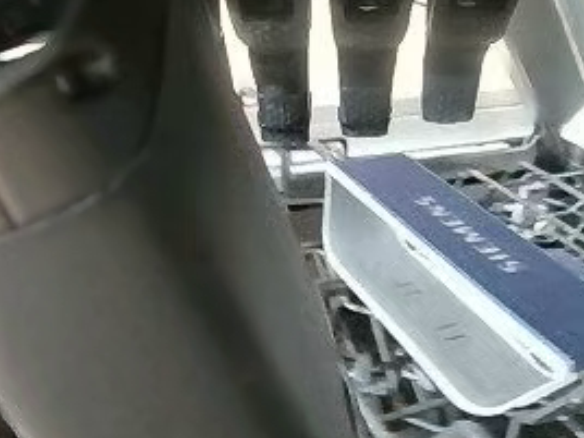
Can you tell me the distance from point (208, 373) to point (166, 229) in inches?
0.73

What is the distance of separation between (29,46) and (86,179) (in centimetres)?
1.2

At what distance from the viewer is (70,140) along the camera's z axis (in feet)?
0.19

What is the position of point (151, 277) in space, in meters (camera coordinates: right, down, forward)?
(-0.013, 0.006, 0.064)

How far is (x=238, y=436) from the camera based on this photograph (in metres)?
0.08

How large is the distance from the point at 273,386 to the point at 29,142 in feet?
0.13

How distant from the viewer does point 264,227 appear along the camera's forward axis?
0.07 m

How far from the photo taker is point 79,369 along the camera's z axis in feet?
0.22

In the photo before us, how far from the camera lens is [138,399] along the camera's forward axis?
71 millimetres

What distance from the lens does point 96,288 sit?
0.06 meters

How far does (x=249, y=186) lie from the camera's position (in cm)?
7.2

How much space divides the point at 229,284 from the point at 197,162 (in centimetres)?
1.4

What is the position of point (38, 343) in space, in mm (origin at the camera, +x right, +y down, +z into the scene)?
(-25, 12, 67)

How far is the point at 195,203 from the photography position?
6.4 cm

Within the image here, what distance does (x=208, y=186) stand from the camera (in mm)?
66

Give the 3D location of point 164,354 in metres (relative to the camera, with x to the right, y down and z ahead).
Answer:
(-0.013, 0.014, 0.069)
